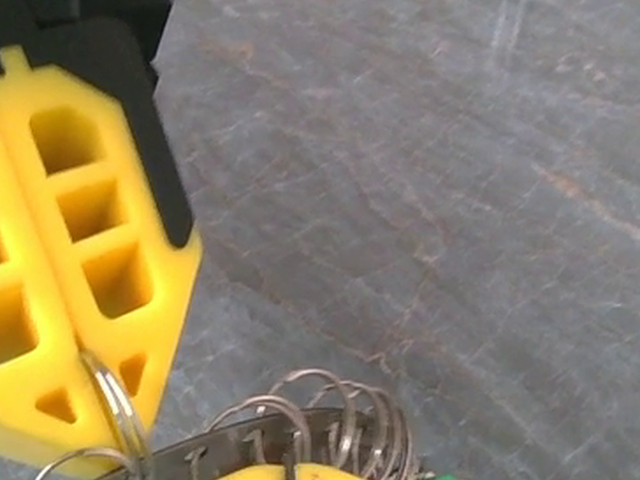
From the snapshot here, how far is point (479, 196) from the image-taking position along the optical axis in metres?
0.39

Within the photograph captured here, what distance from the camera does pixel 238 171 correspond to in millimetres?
397

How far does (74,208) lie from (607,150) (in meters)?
0.38

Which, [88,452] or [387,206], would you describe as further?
[387,206]

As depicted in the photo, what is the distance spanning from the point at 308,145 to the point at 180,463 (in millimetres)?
319

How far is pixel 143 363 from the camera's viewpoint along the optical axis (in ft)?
0.36

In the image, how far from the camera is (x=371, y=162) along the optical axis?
40.5 centimetres

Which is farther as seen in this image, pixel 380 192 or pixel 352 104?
pixel 352 104

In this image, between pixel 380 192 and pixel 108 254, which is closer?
pixel 108 254

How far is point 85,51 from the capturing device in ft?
0.36

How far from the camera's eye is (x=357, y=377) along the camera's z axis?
0.30 meters

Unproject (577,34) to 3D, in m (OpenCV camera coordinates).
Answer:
(0.190, -0.152, 0.514)

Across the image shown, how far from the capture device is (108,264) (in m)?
0.11

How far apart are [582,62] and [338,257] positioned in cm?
25.8

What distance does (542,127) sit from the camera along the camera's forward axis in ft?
1.42

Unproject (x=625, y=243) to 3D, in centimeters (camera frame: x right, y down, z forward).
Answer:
(15.9, 0.2, 36.3)
